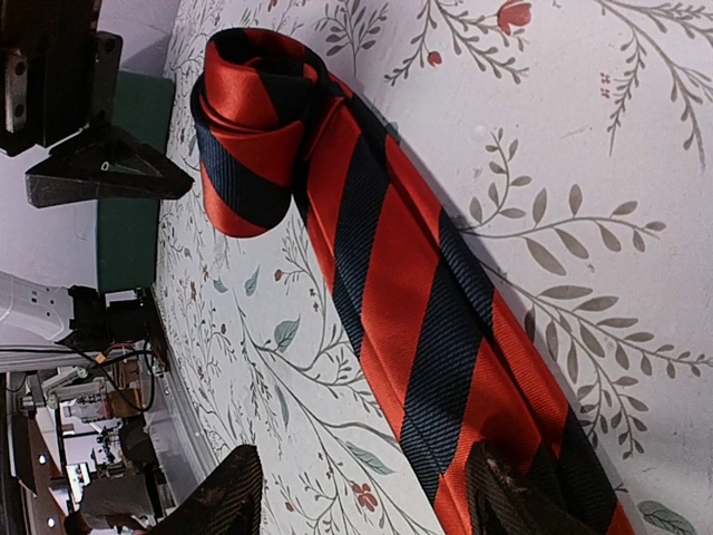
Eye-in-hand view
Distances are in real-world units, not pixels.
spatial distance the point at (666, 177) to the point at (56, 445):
438.8 cm.
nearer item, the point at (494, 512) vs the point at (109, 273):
The point at (494, 512).
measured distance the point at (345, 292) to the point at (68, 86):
16.5 cm.
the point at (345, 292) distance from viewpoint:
13.2 cm.
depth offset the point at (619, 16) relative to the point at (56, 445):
-257.6 cm.
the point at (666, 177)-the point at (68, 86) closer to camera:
The point at (666, 177).
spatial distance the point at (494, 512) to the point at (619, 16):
12.2 cm.
